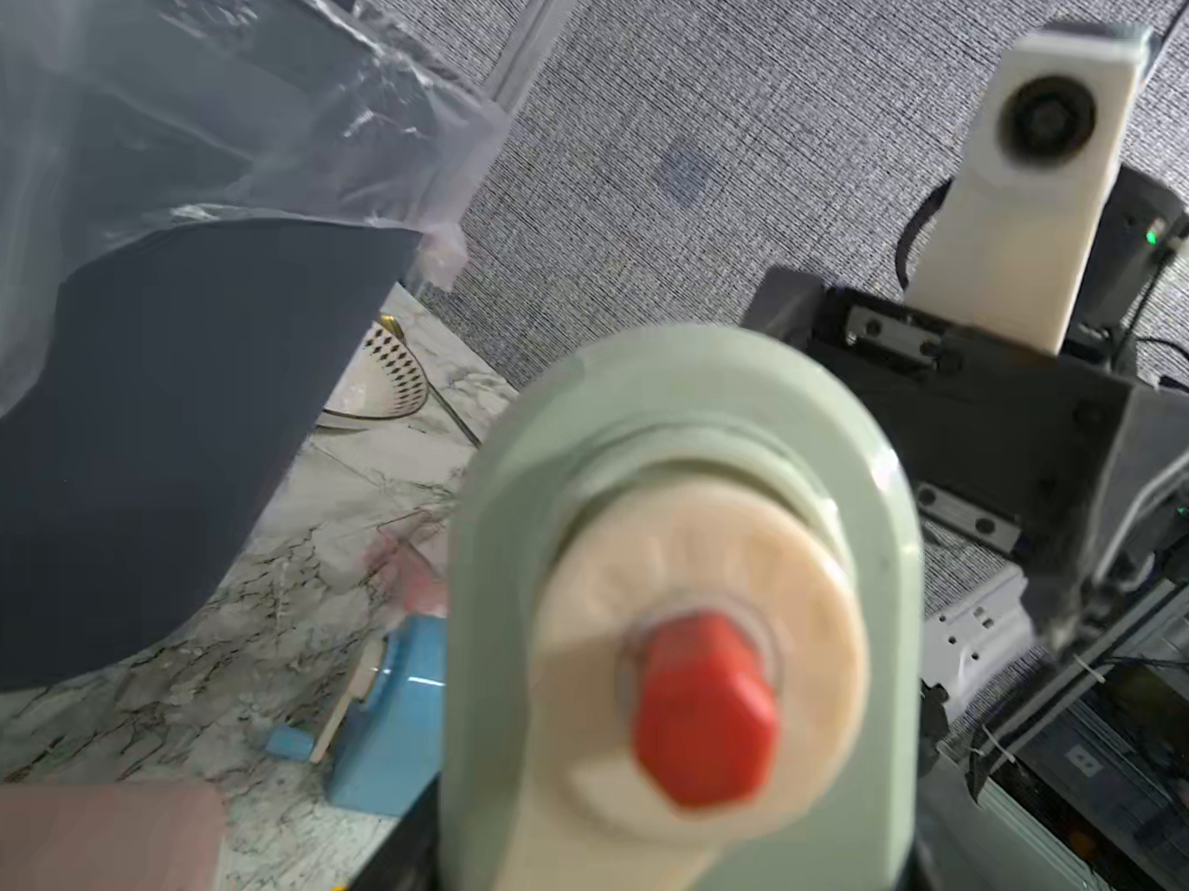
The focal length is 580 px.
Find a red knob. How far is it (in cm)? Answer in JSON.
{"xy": [699, 735], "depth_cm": 5.3}
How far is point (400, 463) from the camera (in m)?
0.498
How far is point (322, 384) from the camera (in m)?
0.225
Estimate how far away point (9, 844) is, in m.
0.147
